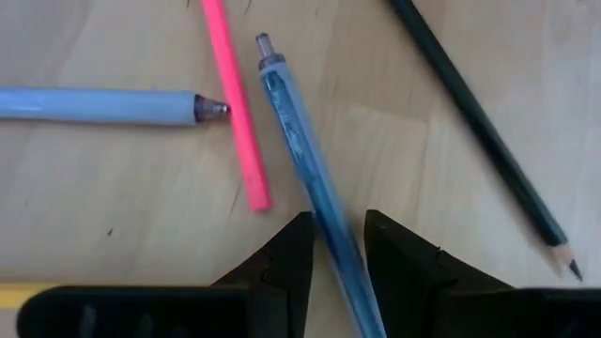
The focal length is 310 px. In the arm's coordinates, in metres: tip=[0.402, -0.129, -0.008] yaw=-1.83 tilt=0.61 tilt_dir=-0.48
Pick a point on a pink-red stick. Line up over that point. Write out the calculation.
Pink-red stick: pixel (235, 103)
Spot straight below the gripper: (331, 225)
Error right in the picture ≈ -0.035 m
Error up in the picture ≈ 0.038 m
Picture right, in the arm's axes = (cos(yaw), sin(yaw)) = (cos(-1.83), sin(-1.83)) = (-0.256, -0.967)
Picture up, in the arm's axes = (-sin(yaw), cos(yaw)) = (0.967, -0.256)
Move = error right × picture right + error up × picture up = -0.035 × (-0.256, -0.967) + 0.038 × (0.967, -0.256) = (0.046, 0.024) m
Goal = tip + move = (0.402, -0.129) + (0.046, 0.024) = (0.448, -0.105) m
Length of the move = √(0.046² + 0.024²) = 0.052 m
Already lined up (within 0.02 m)? 0.052 ≥ 0.02, so no
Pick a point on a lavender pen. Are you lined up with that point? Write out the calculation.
Lavender pen: pixel (99, 106)
Spot straight below the gripper: (331, 225)
Error right in the picture ≈ -0.076 m
Error up in the picture ≈ 0.035 m
Picture right, in the arm's axes = (cos(yaw), sin(yaw)) = (cos(-1.83), sin(-1.83)) = (-0.256, -0.967)
Picture up, in the arm's axes = (-sin(yaw), cos(yaw)) = (0.967, -0.256)
Move = error right × picture right + error up × picture up = -0.076 × (-0.256, -0.967) + 0.035 × (0.967, -0.256) = (0.053, 0.065) m
Goal = tip + move = (0.402, -0.129) + (0.053, 0.065) = (0.455, -0.064) m
Length of the move = √(0.053² + 0.065²) = 0.084 m
Lined up (within 0.02 m)? 0.084 ≥ 0.02, so no
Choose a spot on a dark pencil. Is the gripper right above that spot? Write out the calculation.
Dark pencil: pixel (484, 127)
Spot straight below the gripper: (331, 225)
Error right in the picture ≈ 0.056 m
Error up in the picture ≈ 0.037 m
Picture right, in the arm's axes = (cos(yaw), sin(yaw)) = (cos(-1.83), sin(-1.83)) = (-0.256, -0.967)
Picture up, in the arm's axes = (-sin(yaw), cos(yaw)) = (0.967, -0.256)
Move = error right × picture right + error up × picture up = 0.056 × (-0.256, -0.967) + 0.037 × (0.967, -0.256) = (0.021, -0.064) m
Goal = tip + move = (0.402, -0.129) + (0.021, -0.064) = (0.423, -0.193) m
Length of the move = √(0.021² + (-0.064)²) = 0.067 m
Lined up (within 0.02 m)? 0.067 ≥ 0.02, so no
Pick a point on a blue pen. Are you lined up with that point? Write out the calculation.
Blue pen: pixel (305, 164)
Spot straight below the gripper: (331, 225)
Error right in the picture ≈ -0.012 m
Error up in the picture ≈ 0.019 m
Picture right, in the arm's axes = (cos(yaw), sin(yaw)) = (cos(-1.83), sin(-1.83)) = (-0.256, -0.967)
Picture up, in the arm's axes = (-sin(yaw), cos(yaw)) = (0.967, -0.256)
Move = error right × picture right + error up × picture up = -0.012 × (-0.256, -0.967) + 0.019 × (0.967, -0.256) = (0.021, 0.007) m
Goal = tip + move = (0.402, -0.129) + (0.021, 0.007) = (0.423, -0.122) m
Length of the move = √(0.021² + 0.007²) = 0.022 m
Lined up (within 0.02 m)? 0.022 ≥ 0.02, so no
